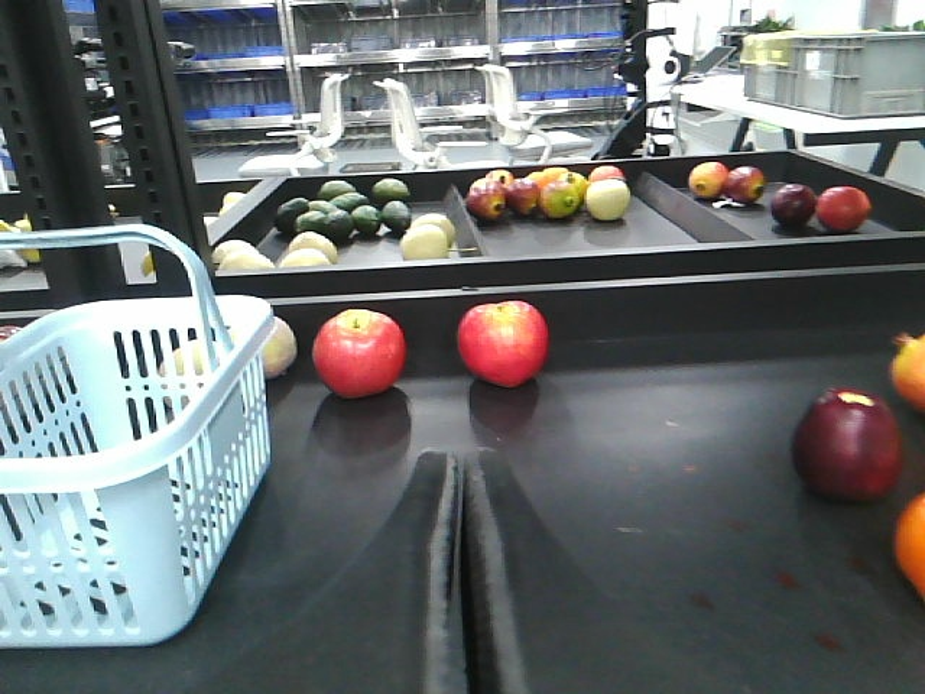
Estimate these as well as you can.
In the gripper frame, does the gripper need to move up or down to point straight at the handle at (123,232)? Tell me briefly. It's down in the gripper's frame.
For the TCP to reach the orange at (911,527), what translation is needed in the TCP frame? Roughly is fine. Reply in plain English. To get to the orange at (911,527): 29 centimeters right, 21 centimeters down and 27 centimeters forward.
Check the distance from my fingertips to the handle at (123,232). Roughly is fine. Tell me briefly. Looks like 42 centimeters.
